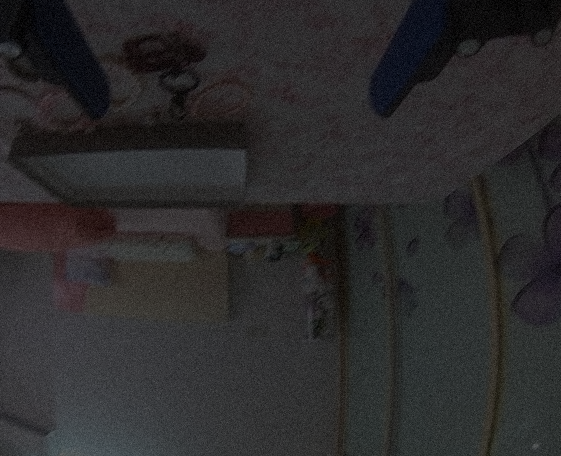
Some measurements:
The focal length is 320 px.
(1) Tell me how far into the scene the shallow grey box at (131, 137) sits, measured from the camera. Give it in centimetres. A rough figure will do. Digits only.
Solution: 32
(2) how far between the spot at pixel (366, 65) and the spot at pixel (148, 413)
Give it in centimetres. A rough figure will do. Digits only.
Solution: 267
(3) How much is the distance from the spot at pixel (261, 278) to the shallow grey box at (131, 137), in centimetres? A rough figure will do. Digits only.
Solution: 215
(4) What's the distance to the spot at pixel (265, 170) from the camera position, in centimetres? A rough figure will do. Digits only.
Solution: 47
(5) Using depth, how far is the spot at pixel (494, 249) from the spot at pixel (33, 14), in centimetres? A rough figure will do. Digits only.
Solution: 109
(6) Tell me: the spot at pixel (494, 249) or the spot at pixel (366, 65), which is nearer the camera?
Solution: spot at pixel (366, 65)
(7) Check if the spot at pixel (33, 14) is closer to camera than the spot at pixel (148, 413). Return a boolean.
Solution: true
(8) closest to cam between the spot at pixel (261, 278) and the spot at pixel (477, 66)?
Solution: spot at pixel (477, 66)
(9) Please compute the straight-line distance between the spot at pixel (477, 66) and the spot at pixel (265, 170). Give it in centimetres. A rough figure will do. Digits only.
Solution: 33
